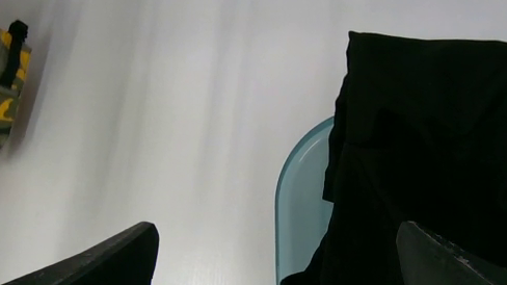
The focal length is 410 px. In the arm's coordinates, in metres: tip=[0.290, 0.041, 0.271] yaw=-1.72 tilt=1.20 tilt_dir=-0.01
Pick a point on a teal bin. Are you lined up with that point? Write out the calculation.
Teal bin: pixel (301, 211)
Spot straight below the gripper: (341, 260)
Gap right in the image ≈ -0.048 m
Gap up in the image ≈ 0.050 m
Image right, in the arm's axes = (cos(yaw), sin(yaw)) = (cos(-1.72), sin(-1.72)) = (-0.149, -0.989)
Image up, in the arm's axes = (-sin(yaw), cos(yaw)) = (0.989, -0.149)
Move = gap right × image right + gap up × image up = -0.048 × (-0.149, -0.989) + 0.050 × (0.989, -0.149) = (0.057, 0.040) m
New position = tip + move = (0.290, 0.041) + (0.057, 0.040) = (0.347, 0.081) m
Length of the move = √(0.057² + 0.040²) = 0.070 m
Lined up (within 0.02 m)? 0.070 ≥ 0.02, so no
